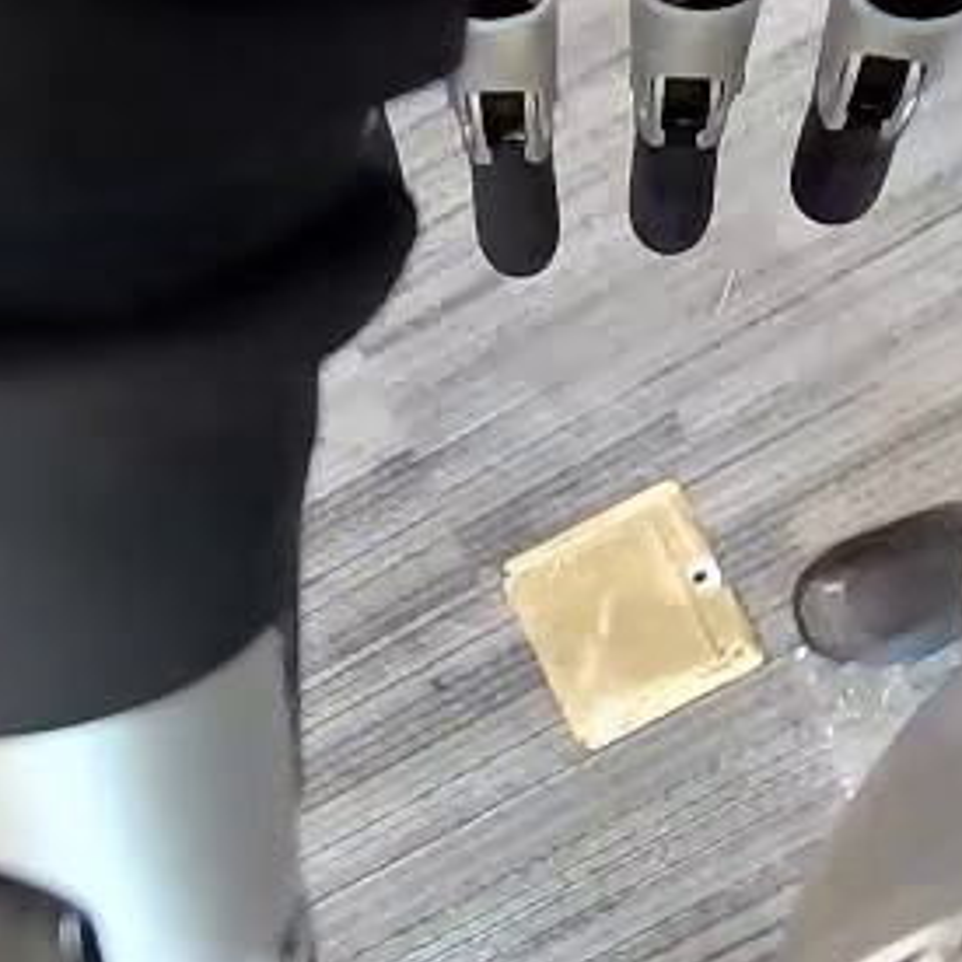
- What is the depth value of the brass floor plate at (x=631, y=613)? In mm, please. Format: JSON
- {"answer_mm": 592}
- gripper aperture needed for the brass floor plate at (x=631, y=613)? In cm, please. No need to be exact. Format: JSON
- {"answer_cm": 11}
